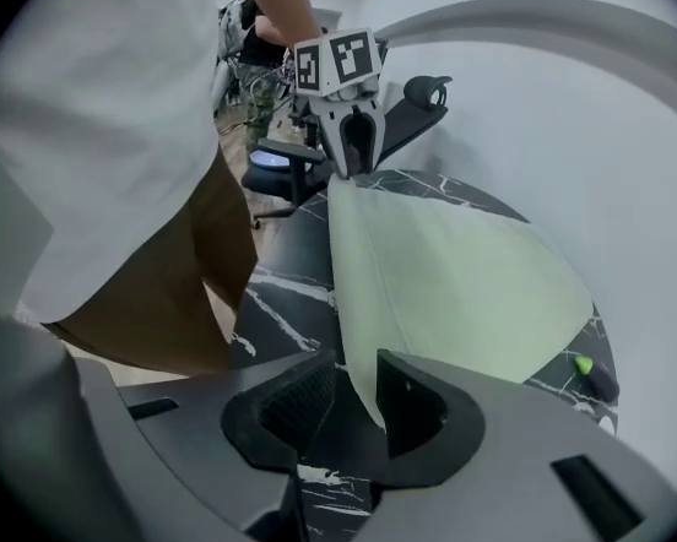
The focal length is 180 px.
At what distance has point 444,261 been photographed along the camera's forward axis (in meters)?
0.22

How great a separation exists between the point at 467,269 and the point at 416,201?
15.2 centimetres

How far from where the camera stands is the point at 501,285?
21.1 cm

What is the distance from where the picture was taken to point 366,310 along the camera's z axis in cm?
15.8

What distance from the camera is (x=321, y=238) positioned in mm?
219

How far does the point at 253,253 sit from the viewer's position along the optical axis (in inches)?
16.86

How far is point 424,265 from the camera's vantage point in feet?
0.70

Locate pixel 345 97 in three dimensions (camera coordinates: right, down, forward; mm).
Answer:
(4, -218, 180)

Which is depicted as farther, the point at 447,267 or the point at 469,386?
the point at 447,267

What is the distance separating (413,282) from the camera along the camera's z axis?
0.20m

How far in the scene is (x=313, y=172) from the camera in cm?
82.3

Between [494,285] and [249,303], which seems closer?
[249,303]

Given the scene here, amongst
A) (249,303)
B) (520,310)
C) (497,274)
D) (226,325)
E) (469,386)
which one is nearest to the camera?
(469,386)

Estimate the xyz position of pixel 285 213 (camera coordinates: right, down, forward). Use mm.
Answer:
(-349, -367, 1154)

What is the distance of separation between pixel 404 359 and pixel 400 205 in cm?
26.0

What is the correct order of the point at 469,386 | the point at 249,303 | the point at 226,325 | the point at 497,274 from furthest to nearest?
the point at 226,325 → the point at 497,274 → the point at 249,303 → the point at 469,386

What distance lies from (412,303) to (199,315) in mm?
298

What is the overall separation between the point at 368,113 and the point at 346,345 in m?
0.30

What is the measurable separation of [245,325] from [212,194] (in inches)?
8.55

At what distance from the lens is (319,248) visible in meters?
0.21

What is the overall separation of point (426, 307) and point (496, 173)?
2.702 ft

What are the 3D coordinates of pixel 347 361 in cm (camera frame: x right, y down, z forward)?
(0.7, 7.4, 14.5)

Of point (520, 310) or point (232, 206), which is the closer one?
point (520, 310)
